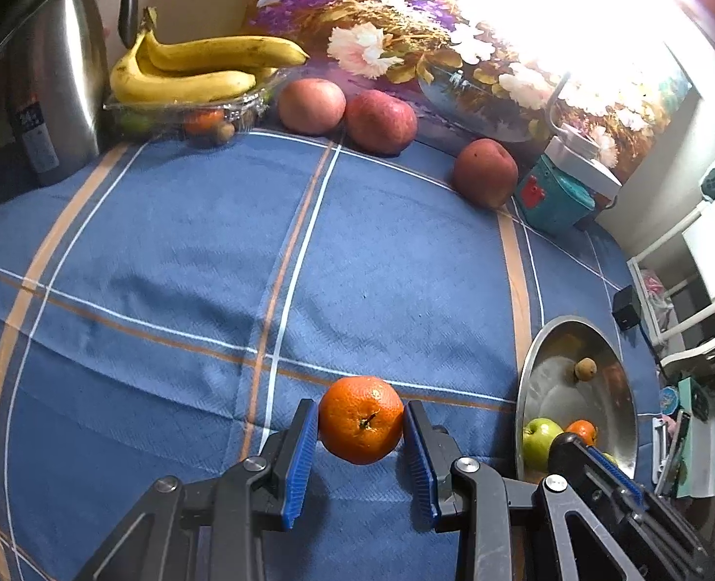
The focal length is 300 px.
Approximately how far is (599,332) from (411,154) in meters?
0.293

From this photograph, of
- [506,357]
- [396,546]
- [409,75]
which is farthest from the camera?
[409,75]

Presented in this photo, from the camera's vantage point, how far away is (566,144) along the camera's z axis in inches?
10.34

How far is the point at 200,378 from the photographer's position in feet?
0.509

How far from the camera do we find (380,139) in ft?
0.946

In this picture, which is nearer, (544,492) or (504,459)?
(544,492)

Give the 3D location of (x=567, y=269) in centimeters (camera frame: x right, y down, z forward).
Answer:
(27.8, -3.7, 33.0)

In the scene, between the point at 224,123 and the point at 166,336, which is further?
the point at 224,123

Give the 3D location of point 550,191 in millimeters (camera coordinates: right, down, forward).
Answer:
(236, -130, 303)

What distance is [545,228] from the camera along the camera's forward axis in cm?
34.2

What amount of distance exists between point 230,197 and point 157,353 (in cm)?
13.8

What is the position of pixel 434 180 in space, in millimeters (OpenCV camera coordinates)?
(85, -125, 315)

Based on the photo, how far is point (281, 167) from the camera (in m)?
0.258

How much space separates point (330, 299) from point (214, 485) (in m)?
0.150

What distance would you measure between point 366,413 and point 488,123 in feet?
1.240

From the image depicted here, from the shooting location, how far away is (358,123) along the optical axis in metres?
0.283

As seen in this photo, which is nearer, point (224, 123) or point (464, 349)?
point (464, 349)

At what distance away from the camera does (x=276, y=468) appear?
7.4cm

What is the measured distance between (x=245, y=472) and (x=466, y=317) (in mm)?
204

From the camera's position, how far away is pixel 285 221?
229 mm

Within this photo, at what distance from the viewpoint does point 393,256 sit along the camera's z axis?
0.240m

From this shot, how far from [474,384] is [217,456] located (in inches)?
7.16

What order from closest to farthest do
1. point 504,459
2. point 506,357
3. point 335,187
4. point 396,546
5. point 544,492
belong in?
point 544,492 → point 396,546 → point 504,459 → point 506,357 → point 335,187
